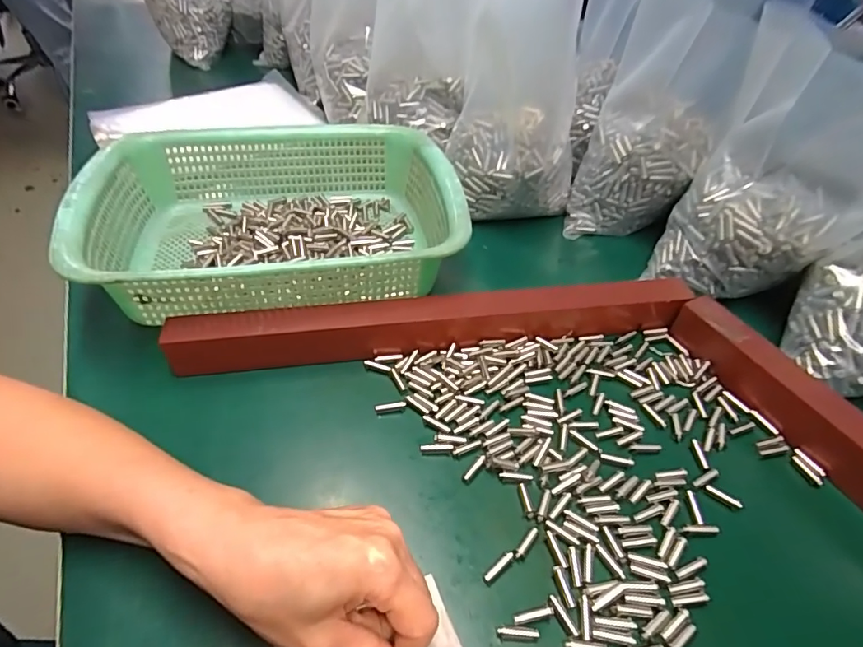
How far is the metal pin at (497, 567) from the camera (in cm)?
27.3
